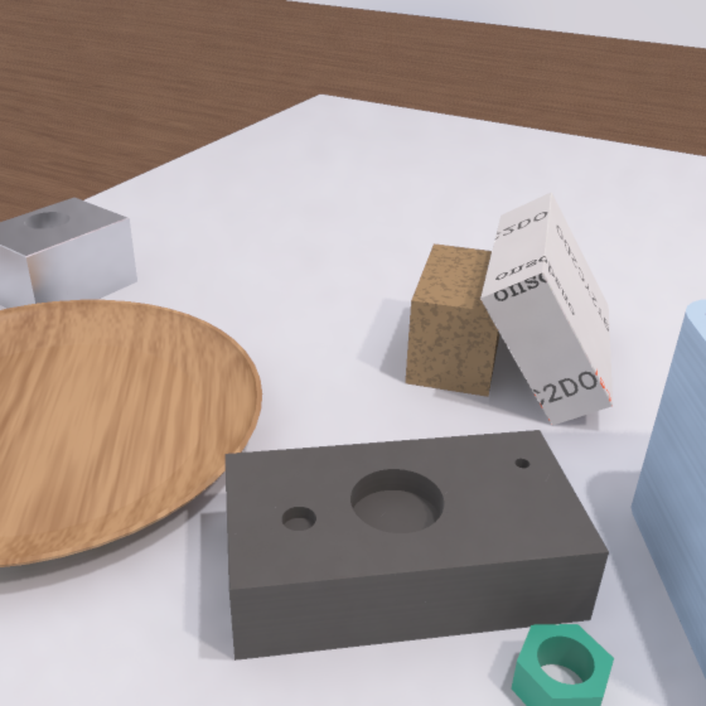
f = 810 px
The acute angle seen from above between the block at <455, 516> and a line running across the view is 9 deg.
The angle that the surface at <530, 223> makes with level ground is 33 deg.
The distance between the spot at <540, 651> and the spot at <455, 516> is 1.9 inches.
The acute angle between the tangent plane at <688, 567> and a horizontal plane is 90 deg.
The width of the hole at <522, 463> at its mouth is 0.2 inches.
